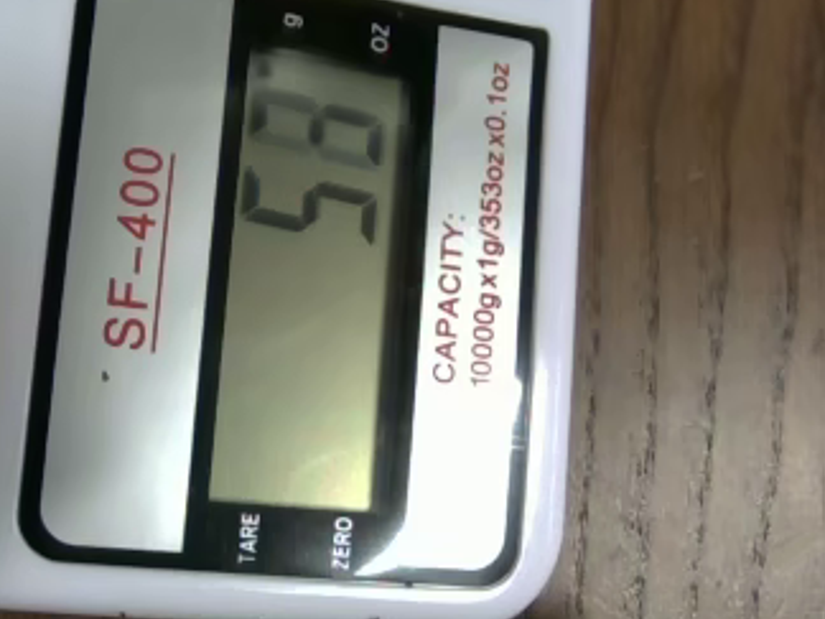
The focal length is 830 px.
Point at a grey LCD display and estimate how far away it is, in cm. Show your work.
Pixel: (327, 110)
Edges: (290, 504), (328, 62)
Size in pixels = sqrt((328 - 290)**2 + (504 - 62)**2) = 444 px
Actual size ~ 5.2 cm
Depth = focal length * actual size / size in pixels = 830 * 5.2 / 444 = 9.7 cm
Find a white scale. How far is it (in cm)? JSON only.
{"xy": [26, 271], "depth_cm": 9.0}
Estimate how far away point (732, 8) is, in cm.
12.2
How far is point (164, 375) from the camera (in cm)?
9.1
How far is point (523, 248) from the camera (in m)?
0.101
